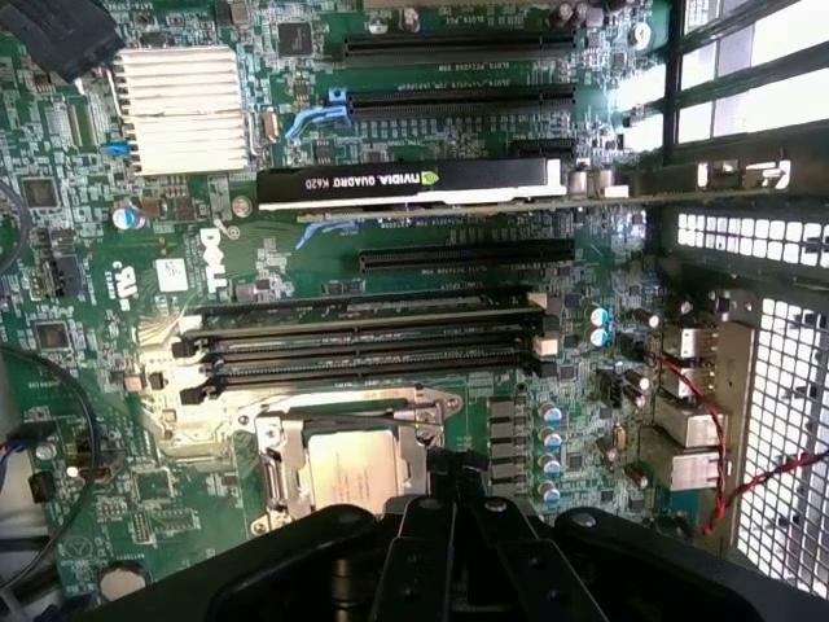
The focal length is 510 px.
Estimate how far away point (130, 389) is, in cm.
22.0
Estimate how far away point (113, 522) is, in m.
0.24
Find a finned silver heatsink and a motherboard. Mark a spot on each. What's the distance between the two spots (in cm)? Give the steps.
Finned silver heatsink: at (179, 96), depth ≈ 18.7 cm
Motherboard: at (372, 349), depth ≈ 22.0 cm
Difference across the image ≈ 11.8 cm
Depth difference = 22.0 - 18.7 = 3.3 cm
Straight-line distance = √(difference across the image² + depth difference²) = √(11.8² + 3.3²) = 12.3 cm
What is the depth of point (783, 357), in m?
0.19
